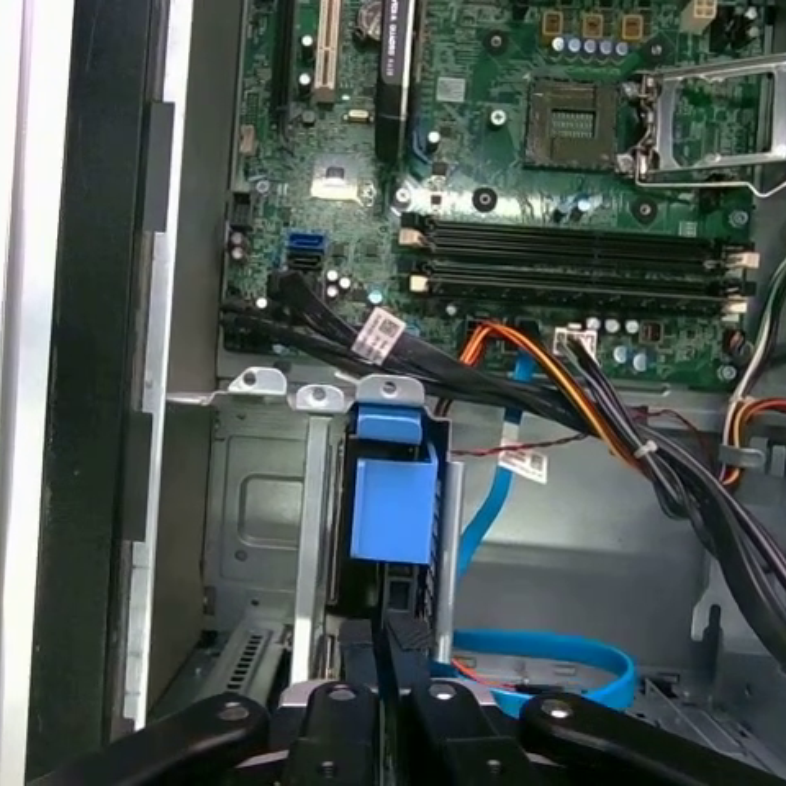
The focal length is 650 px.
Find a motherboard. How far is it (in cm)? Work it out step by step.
Position in the image: (524, 148)
Edge pixels: (235, 165), (753, 197)
Size in the image = √((753 - 235)² + (197 - 165)²) = 519 px
Physical size ≈ 24.2 cm
Distance from the camera = focal length × physical size / size in the image = 650 × 24.2 / 519 = 30.3 cm
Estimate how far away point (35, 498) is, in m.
0.335
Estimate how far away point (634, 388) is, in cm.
30.9
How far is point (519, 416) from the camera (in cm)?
26.4
